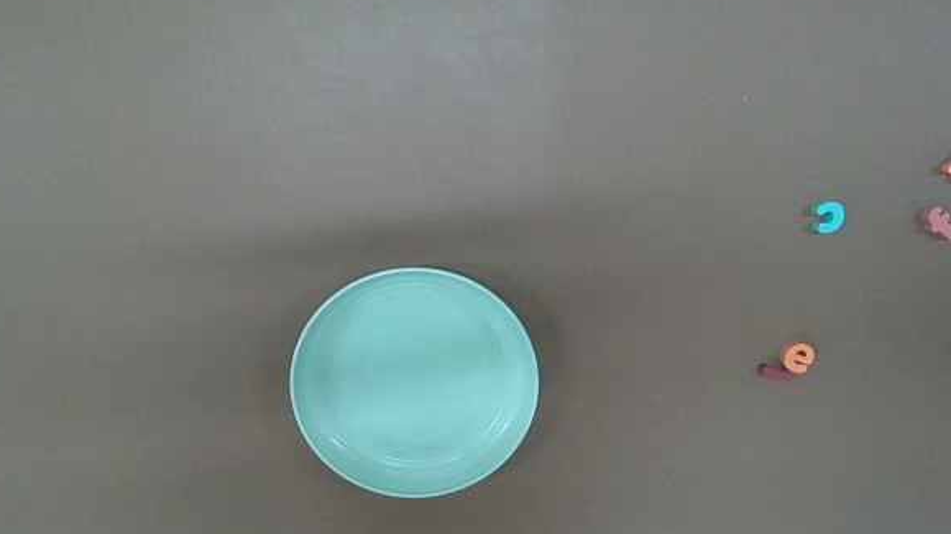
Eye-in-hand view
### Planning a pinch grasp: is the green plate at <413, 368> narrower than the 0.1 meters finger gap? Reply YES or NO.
NO

